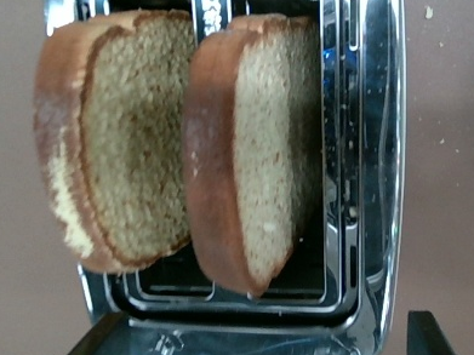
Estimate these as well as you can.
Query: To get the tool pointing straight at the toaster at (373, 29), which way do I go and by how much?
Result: Right: 4.0 cm, up: 10.5 cm.
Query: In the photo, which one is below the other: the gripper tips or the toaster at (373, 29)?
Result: The gripper tips.
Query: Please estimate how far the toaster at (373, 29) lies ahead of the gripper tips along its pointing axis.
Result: About 3.3 cm.
